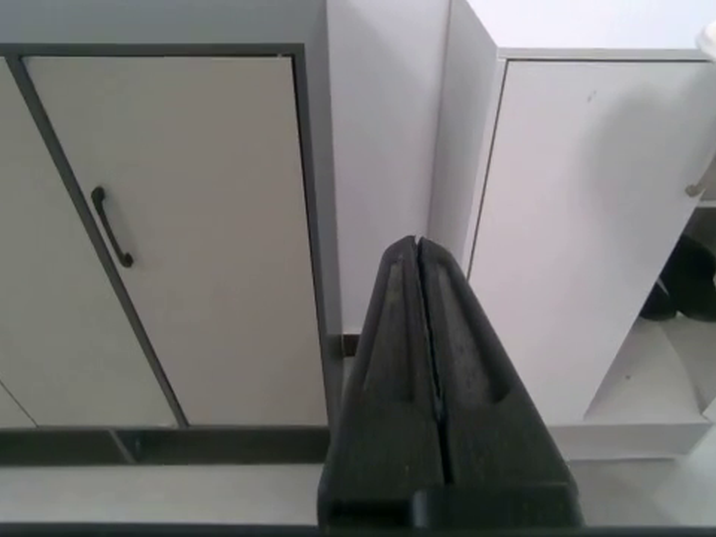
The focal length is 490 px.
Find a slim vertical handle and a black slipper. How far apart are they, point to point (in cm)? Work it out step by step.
Slim vertical handle: pixel (695, 188), depth ≈ 52.9 cm
Black slipper: pixel (688, 270), depth ≈ 81.2 cm
Offset across the image ≈ 19.5 cm
Depth offset = 81.2 - 52.9 = 28.3 cm
Straight-line distance = sqrt(offset across the image^2 + depth offset^2) = sqrt(19.5^2 + 28.3^2) = 34.4 cm
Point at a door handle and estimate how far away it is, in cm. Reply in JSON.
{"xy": [99, 194], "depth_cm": 52.2}
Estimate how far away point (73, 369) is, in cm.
72.9
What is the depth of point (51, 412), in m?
0.802
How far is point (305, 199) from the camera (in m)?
0.542
